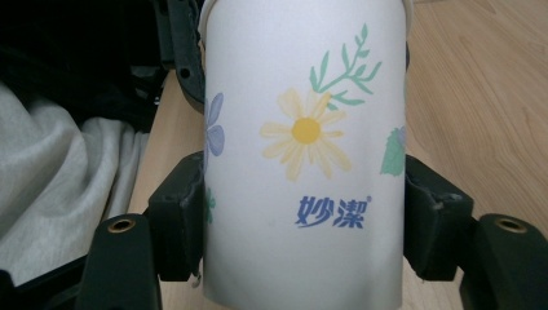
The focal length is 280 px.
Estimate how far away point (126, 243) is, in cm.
5.8
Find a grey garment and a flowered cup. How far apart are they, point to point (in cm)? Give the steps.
Grey garment: pixel (69, 164), depth ≈ 24.7 cm
Flowered cup: pixel (305, 56), depth ≈ 6.5 cm
Gap across the image ≈ 19.1 cm
Depth gap = 24.7 - 6.5 = 18.2 cm
Straight-line distance = √(gap across the image² + depth gap²) = √(19.1² + 18.2²) = 26.4 cm
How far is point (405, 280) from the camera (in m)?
0.18
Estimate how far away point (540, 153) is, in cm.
21.5
